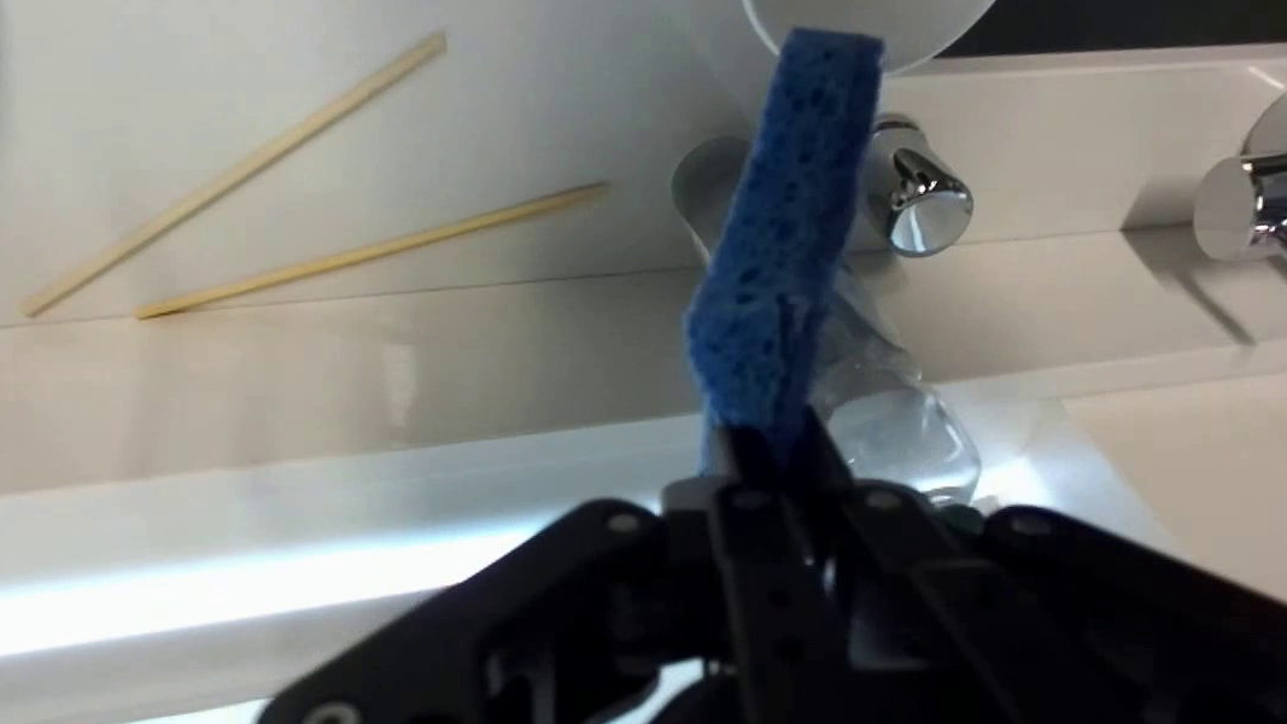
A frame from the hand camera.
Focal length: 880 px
Determine whether the chrome knob @ 917,200 or the sponge is closer to the camera. Tell me briefly.
That would be the sponge.

1 centimeter wide hole, the sponge pass or not
No.

